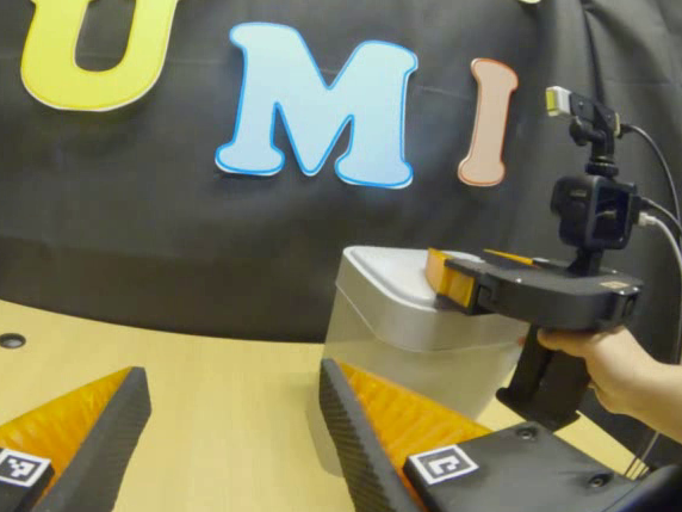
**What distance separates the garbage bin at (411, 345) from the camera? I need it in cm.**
33 cm

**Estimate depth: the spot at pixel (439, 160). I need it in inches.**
29 in

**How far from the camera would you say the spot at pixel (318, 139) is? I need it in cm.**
67 cm

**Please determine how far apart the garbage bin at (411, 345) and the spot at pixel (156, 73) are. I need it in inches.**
24 in

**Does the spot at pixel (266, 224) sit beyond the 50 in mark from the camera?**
no

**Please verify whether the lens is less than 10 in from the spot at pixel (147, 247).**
no

